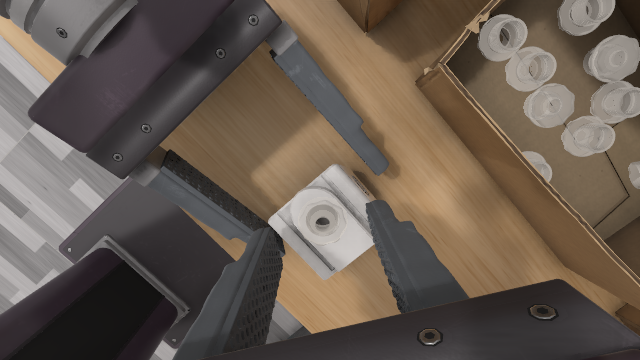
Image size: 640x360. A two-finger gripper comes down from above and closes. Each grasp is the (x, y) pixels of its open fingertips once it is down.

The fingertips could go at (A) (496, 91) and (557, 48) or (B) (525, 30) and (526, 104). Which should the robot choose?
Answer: A

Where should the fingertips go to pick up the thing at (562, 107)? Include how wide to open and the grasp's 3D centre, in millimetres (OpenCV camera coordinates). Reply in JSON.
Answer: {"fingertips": [[494, 91], [557, 45]], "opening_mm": 50, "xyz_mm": [144, -78, 236]}

